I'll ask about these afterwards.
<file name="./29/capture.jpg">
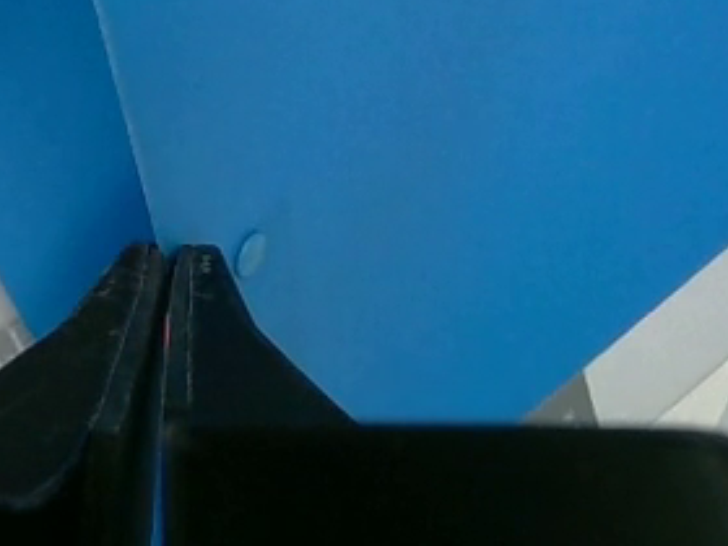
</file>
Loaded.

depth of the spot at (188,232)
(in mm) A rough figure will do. 160
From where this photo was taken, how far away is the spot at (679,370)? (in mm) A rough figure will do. 357
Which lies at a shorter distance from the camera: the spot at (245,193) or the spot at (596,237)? spot at (245,193)
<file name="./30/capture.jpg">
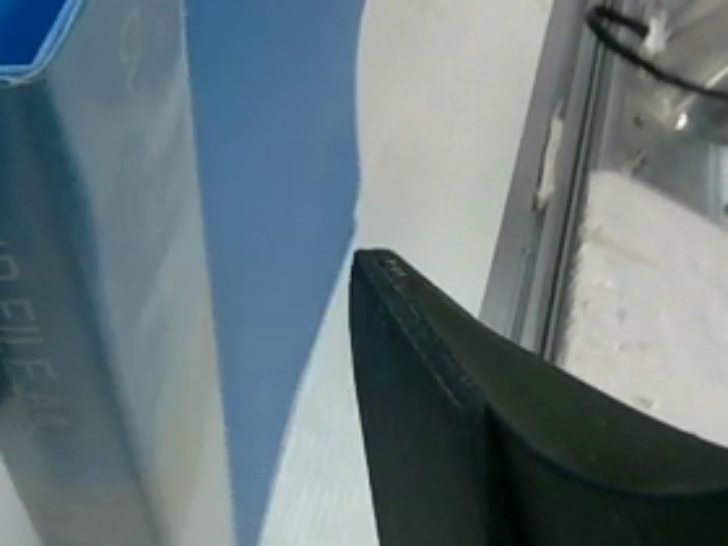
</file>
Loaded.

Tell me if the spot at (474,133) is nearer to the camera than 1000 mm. yes
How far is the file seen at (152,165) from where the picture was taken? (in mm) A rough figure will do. 123
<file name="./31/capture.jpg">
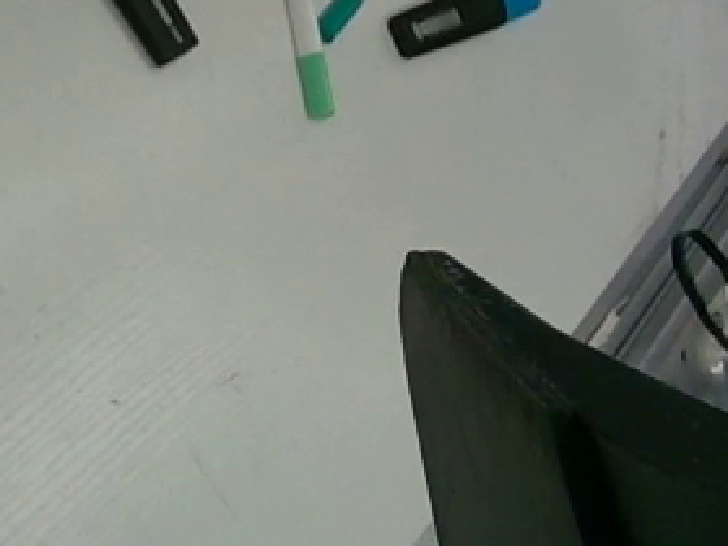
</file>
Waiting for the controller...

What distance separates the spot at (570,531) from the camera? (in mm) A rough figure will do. 86
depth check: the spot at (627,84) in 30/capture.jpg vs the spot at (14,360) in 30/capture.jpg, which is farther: spot at (627,84) in 30/capture.jpg
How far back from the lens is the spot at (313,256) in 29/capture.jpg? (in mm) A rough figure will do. 186
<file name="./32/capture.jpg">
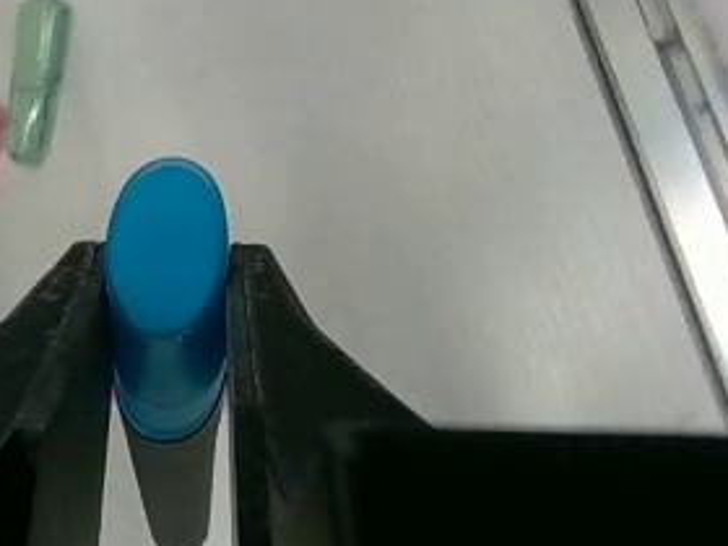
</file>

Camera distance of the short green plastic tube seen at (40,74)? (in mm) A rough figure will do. 482
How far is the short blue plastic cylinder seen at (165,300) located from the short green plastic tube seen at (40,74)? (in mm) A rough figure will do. 398
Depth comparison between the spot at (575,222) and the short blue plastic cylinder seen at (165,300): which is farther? spot at (575,222)
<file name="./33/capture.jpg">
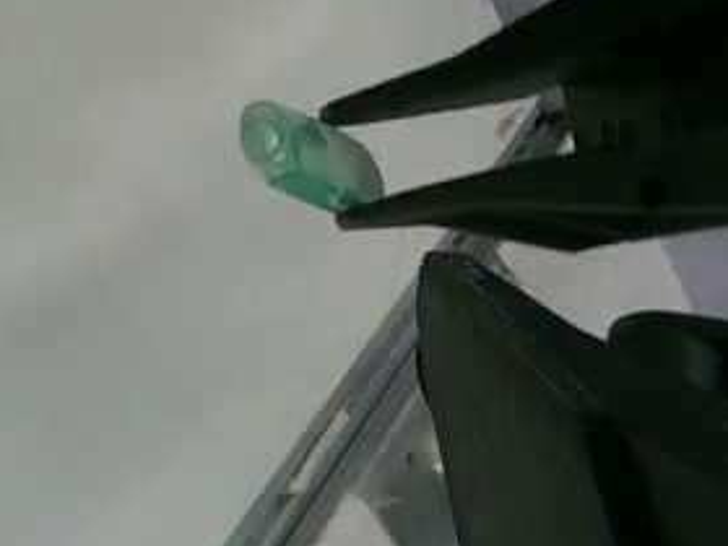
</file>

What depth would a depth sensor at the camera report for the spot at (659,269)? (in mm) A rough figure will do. 847
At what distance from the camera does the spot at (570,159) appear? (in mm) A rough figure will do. 256
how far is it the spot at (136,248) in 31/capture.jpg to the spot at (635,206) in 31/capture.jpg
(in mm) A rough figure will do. 325
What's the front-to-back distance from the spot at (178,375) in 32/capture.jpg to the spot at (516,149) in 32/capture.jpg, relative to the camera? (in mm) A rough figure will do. 265
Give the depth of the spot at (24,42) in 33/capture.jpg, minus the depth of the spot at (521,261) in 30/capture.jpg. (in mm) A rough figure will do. -86
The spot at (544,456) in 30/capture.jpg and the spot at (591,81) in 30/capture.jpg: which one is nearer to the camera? spot at (544,456) in 30/capture.jpg
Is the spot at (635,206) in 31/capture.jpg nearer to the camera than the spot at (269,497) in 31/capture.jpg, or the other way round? spot at (269,497) in 31/capture.jpg
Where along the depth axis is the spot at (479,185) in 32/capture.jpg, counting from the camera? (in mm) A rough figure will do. 397
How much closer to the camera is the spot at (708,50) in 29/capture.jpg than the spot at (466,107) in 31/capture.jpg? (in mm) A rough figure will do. 295
